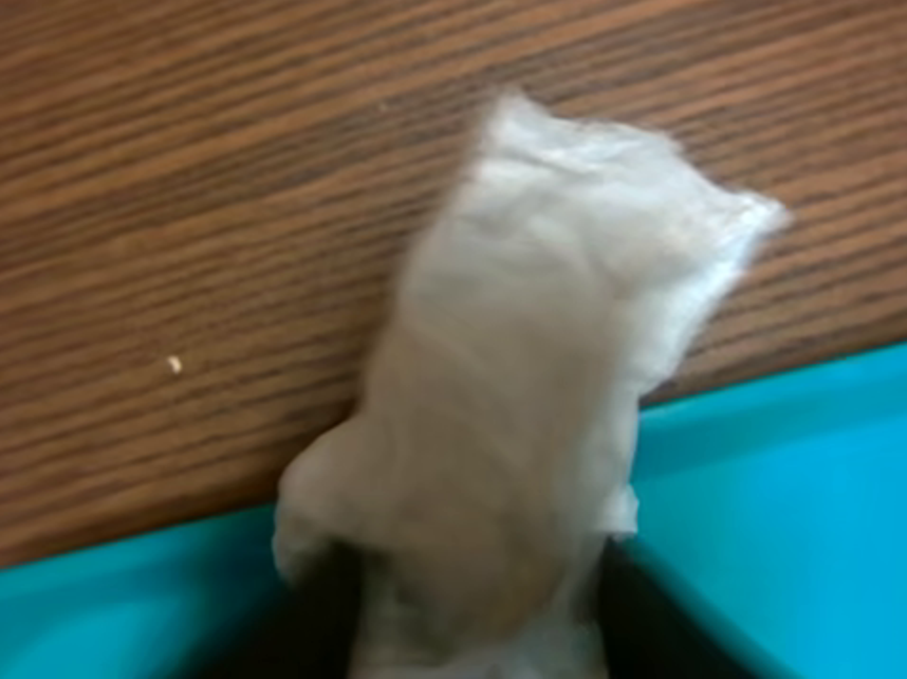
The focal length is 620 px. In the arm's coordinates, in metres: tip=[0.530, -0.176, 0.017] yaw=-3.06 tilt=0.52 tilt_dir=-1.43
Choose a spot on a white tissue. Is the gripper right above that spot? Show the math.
White tissue: pixel (585, 249)
Spot straight below the gripper: (478, 557)
Error right in the picture ≈ 0.017 m
Error up in the picture ≈ 0.049 m
Picture right, in the arm's axes = (cos(yaw), sin(yaw)) = (cos(-3.06), sin(-3.06)) = (-0.997, -0.082)
Picture up, in the arm's axes = (-sin(yaw), cos(yaw)) = (0.082, -0.997)
Move = error right · picture right + error up · picture up = 0.017 · (-0.997, -0.082) + 0.049 · (0.082, -0.997) = (-0.013, -0.050) m
New position = tip + move = (0.530, -0.176) + (-0.013, -0.050) = (0.517, -0.226) m
Distance to move = √((-0.013)² + (-0.050)²) = 0.052 m
Lined up (within 0.02 m)? 0.052 ≥ 0.02, so no
